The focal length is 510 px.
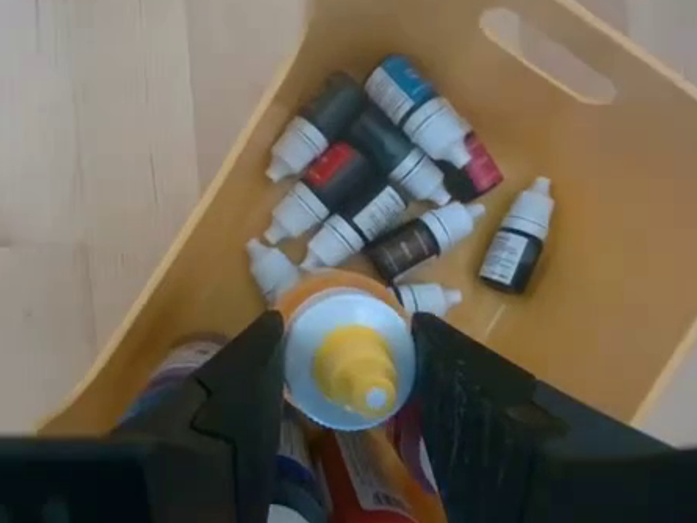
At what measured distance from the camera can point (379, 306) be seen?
0.339ft

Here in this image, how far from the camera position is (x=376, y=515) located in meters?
0.142

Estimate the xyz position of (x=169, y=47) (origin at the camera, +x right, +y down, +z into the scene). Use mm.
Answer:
(-72, -86, 197)

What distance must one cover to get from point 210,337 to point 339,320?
0.115 m

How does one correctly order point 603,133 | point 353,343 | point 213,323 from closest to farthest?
point 353,343, point 603,133, point 213,323

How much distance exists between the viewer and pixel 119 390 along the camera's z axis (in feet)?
0.542

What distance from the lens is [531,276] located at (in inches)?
8.60

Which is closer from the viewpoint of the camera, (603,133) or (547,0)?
(547,0)

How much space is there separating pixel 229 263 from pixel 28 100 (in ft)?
0.336

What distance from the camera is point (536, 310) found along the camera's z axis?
209 millimetres

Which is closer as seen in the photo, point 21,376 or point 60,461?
point 60,461

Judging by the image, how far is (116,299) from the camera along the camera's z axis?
196 mm

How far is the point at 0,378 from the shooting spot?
0.188 meters

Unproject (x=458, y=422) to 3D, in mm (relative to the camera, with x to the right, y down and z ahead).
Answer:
(17, 25, 82)

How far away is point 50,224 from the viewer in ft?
0.625

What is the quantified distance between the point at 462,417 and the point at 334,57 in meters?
0.144

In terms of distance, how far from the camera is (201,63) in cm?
20.0

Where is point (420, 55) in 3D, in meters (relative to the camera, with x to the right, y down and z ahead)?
(0.026, -0.075, 0.187)

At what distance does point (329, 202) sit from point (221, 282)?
0.177ft

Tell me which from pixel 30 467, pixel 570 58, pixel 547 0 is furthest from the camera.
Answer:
pixel 570 58

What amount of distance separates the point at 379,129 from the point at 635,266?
0.099 meters

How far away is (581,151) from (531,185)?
2.9 centimetres
